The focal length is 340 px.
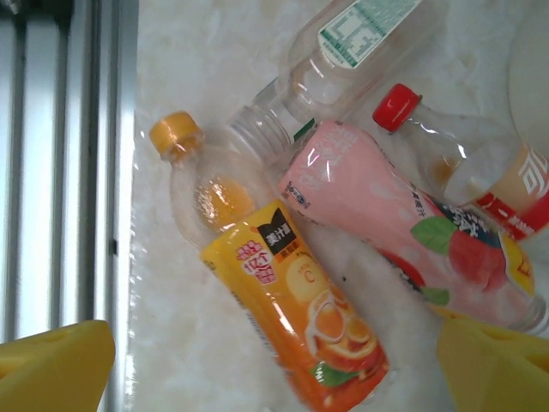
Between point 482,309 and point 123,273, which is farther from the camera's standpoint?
point 123,273

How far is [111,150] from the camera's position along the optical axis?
24.2 cm

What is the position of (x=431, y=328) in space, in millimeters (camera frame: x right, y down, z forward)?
(119, 90, 255)

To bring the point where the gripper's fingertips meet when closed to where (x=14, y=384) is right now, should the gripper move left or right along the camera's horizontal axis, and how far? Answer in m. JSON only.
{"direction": "left", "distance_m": 0.048}

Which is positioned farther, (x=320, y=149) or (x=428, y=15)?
(x=428, y=15)

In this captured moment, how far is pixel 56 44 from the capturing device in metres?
0.243

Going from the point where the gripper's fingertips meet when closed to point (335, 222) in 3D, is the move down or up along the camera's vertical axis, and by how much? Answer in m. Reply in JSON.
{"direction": "up", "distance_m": 0.027}

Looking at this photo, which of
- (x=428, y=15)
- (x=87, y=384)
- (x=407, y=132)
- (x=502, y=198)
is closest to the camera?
(x=87, y=384)

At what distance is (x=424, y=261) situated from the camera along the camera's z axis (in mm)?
195

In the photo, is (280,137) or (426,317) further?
(426,317)

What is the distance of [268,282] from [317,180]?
0.064 metres

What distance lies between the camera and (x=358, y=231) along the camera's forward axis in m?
0.204

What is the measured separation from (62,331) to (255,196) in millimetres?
130

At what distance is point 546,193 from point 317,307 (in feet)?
0.514

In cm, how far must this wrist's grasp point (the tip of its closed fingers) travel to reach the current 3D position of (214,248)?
10.6

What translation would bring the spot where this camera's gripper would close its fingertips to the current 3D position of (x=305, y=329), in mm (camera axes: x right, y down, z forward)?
(17, 31, 95)

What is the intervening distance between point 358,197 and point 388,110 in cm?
7.2

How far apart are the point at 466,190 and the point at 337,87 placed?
0.351ft

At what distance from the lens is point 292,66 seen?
0.217 metres

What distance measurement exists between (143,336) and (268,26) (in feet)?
0.813

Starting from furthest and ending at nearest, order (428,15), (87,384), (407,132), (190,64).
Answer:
(428,15), (190,64), (407,132), (87,384)

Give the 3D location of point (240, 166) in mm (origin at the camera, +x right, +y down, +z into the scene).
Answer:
(-21, -27, 207)

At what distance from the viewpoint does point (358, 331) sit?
19.8 centimetres

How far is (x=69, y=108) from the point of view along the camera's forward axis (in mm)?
241

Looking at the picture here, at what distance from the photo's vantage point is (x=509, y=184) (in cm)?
20.5

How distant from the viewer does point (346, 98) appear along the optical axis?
8.76 inches

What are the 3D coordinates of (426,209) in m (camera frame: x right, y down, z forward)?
(0.088, 0.000, 0.194)
